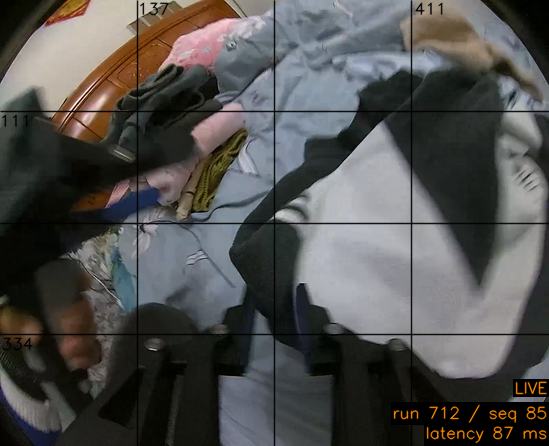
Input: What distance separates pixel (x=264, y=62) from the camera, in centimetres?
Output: Around 46.2cm
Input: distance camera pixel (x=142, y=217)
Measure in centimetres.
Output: Around 46.0cm
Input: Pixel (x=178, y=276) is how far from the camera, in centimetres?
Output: Around 30.4cm
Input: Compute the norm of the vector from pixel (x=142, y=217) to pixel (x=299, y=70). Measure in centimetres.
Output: Around 52.3cm
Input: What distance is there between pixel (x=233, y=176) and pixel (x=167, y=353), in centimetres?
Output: Around 31.8cm
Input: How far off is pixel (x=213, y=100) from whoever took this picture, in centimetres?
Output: Around 32.2cm
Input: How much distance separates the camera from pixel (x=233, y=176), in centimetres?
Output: Around 34.5cm
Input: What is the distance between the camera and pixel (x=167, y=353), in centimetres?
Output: Around 6.3cm
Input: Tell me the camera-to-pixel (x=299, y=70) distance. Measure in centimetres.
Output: Around 37.9cm
